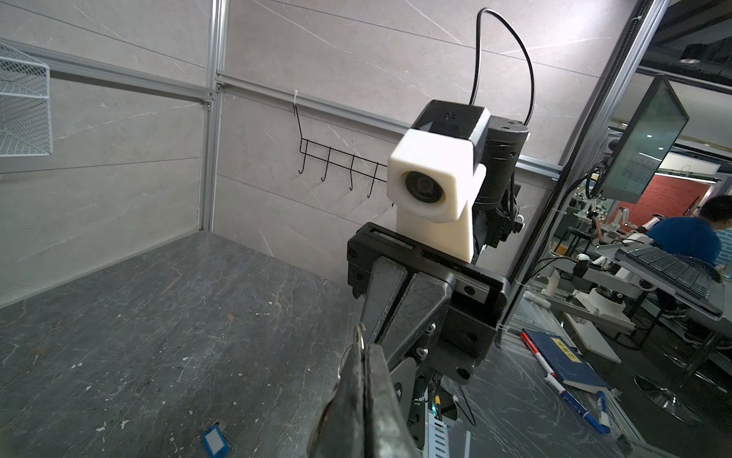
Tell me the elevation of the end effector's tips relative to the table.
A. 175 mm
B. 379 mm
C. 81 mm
B.
